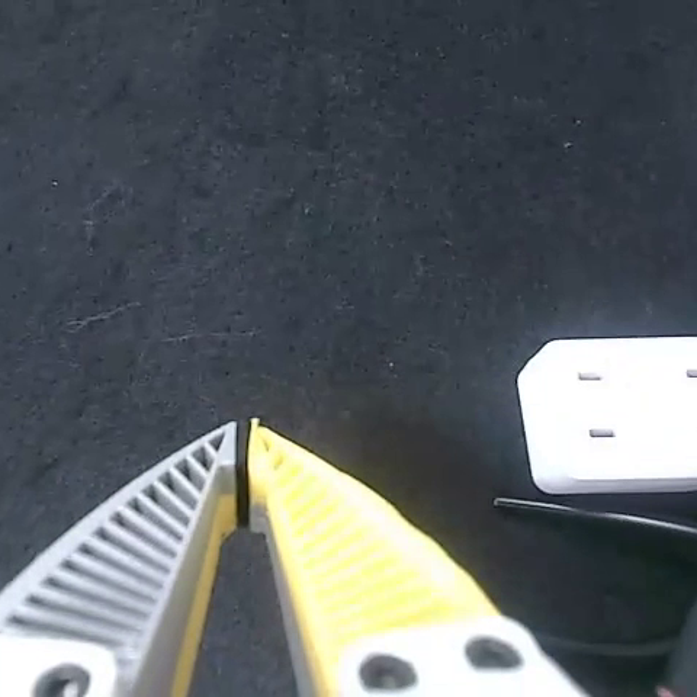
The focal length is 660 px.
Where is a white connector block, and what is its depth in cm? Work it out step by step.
Pixel: (626, 414)
Edge pixels: (636, 339), (638, 491)
Span in pixels = sqrt((638 - 636)**2 + (491 - 339)**2) = 152 px
Real span ~ 3.1 cm
Depth = focal length * real span / span in pixels = 660 * 3.1 / 152 = 13.5 cm
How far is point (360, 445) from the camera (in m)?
0.160
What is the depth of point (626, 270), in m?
0.161
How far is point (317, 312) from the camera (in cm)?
17.1
